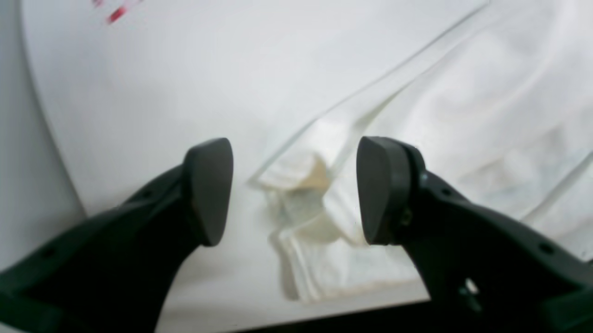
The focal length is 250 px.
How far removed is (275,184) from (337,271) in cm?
10.5

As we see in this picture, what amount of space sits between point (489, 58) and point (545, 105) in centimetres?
5.1

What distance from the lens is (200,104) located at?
27.3 centimetres

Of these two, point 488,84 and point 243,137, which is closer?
point 488,84

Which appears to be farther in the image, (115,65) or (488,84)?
(115,65)

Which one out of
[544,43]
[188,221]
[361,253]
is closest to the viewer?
[188,221]

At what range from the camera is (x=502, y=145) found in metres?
0.189

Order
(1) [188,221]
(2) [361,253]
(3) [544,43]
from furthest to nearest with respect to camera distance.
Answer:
(2) [361,253] → (3) [544,43] → (1) [188,221]

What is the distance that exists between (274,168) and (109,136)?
0.723 ft

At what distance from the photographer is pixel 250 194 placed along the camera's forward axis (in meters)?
0.270

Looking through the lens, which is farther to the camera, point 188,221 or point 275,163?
point 275,163

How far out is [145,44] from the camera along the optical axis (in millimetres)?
281

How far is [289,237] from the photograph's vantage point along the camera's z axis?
0.261 m

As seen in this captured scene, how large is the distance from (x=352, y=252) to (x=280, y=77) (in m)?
0.182

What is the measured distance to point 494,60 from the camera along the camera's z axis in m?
0.182

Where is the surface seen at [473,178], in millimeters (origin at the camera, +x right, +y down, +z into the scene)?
(137, 7, 199)

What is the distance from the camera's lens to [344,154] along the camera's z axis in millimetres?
231

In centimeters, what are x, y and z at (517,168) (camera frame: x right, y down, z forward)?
(16.3, -0.1, 18.8)

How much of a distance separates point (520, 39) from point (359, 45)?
0.369 ft

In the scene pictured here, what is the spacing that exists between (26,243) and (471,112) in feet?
1.846

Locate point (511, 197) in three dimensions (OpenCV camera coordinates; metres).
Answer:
(0.162, 0.022, 0.192)

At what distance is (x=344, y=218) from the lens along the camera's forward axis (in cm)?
23.8

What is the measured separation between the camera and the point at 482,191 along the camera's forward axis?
0.199 meters
